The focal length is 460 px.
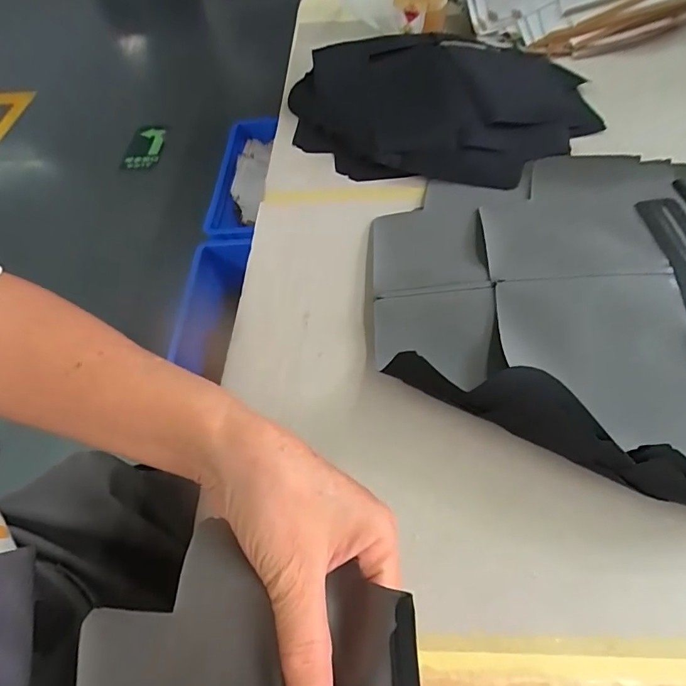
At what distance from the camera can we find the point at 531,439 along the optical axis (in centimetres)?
27.8

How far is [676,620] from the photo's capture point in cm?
23.6

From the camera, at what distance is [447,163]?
16.90 inches

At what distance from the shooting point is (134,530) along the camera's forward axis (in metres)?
0.364

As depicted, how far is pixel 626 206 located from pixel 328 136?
27.5cm

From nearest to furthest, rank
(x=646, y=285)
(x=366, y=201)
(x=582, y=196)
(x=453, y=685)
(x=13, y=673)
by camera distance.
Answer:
(x=13, y=673) < (x=453, y=685) < (x=646, y=285) < (x=582, y=196) < (x=366, y=201)

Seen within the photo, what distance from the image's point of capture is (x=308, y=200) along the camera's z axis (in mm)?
435

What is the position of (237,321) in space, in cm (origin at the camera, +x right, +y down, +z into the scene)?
(-8.1, -1.6, 35.5)

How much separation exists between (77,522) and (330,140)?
1.335 feet

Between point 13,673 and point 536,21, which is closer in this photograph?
point 13,673

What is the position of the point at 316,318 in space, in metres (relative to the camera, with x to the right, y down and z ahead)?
(-0.021, -0.019, 0.357)

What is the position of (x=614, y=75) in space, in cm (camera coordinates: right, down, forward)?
(30.2, -29.8, 51.5)

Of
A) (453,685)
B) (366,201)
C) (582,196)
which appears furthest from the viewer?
(366,201)

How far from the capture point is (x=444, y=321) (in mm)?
337

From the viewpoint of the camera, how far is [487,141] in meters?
0.439

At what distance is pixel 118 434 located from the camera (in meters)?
0.246

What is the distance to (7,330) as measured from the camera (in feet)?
0.779

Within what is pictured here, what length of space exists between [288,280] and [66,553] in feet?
0.884

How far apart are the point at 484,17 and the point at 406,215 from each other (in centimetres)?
34.8

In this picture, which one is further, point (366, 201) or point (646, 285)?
point (366, 201)

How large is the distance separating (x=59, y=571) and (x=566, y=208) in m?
0.480

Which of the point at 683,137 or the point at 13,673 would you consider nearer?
the point at 13,673

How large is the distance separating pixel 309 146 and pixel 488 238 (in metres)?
0.218
